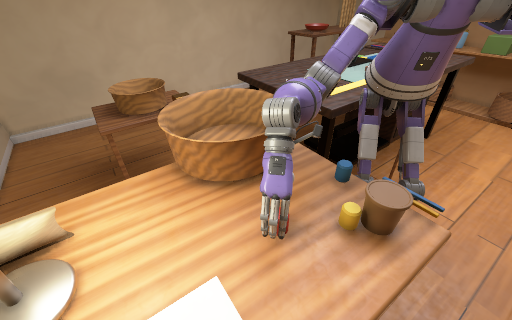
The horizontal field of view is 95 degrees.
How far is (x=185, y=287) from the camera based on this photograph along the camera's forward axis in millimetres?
461

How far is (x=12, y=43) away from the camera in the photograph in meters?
2.11

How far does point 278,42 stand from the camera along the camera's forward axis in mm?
3704

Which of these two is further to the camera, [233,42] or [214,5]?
[233,42]

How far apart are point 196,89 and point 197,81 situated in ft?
0.36

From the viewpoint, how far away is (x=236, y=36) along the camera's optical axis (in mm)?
3269

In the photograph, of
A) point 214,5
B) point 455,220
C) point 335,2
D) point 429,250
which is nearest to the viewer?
point 429,250

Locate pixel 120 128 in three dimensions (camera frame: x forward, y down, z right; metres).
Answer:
(1.434, -0.191, -0.821)

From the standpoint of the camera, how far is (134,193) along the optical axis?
686 mm

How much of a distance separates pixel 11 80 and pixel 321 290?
3.14 metres

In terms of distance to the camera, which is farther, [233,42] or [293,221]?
[233,42]

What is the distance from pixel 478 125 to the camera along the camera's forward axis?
2505 mm

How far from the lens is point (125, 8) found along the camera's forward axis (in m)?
2.45

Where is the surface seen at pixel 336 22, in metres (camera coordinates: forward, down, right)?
(4.210, -2.444, 1.431)

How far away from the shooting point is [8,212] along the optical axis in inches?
63.86

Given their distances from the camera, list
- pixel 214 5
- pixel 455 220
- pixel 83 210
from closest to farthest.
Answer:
pixel 83 210
pixel 455 220
pixel 214 5

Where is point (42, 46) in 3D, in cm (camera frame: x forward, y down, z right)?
(222.6, -106.7, -200.7)

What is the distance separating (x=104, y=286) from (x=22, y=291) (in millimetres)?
136

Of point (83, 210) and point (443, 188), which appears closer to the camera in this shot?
point (83, 210)

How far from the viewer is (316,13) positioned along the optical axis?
3.87m

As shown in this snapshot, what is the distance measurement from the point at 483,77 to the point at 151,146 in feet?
12.24

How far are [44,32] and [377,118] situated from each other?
114.97 inches

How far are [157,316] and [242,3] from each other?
11.686 ft
